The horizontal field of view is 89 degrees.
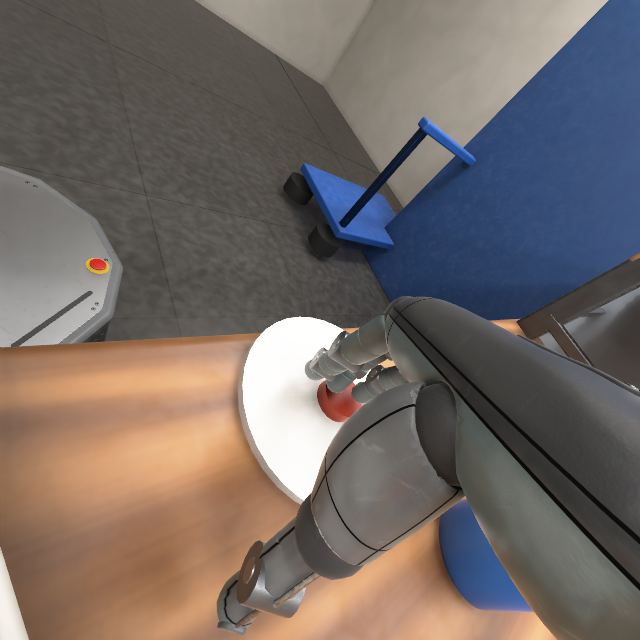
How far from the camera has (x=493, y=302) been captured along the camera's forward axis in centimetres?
162.4

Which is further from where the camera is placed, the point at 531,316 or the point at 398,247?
the point at 398,247

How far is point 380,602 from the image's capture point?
0.663 feet

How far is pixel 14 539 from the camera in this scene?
5.10 inches

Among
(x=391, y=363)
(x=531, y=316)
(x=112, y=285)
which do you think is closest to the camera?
(x=391, y=363)

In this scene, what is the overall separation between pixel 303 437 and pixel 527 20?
373.0cm

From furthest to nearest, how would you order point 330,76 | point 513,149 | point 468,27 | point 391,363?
point 330,76 → point 468,27 → point 513,149 → point 391,363

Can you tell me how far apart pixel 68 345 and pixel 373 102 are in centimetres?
428.4

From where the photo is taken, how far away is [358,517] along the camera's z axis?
0.088m

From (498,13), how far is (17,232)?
3.745 meters

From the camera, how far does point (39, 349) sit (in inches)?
6.70

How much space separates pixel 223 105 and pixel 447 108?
2.075m

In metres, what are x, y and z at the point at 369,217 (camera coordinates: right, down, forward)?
(0.312, -0.647, 2.039)

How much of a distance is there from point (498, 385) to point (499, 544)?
1.20 inches

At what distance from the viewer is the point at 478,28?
2796mm

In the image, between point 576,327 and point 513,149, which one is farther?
point 513,149

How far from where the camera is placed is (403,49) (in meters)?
3.330

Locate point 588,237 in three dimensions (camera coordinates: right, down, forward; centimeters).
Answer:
(112.3, -34.5, 135.1)

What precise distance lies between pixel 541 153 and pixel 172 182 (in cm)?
168.6

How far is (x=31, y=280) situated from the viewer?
0.670 m

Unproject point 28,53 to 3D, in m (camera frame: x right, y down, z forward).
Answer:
(-1.251, -1.144, 1.386)

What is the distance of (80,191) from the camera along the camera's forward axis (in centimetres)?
116.5
